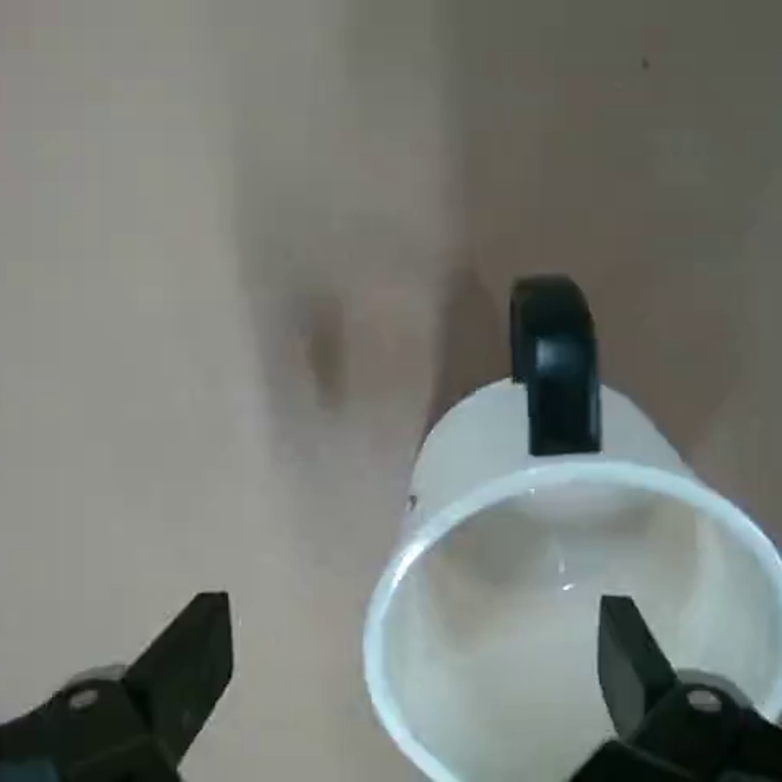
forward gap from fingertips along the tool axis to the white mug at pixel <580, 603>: 55 millimetres.
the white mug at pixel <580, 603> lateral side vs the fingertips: Right.
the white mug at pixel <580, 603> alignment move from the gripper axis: Right: 51 millimetres, then down: 25 millimetres.
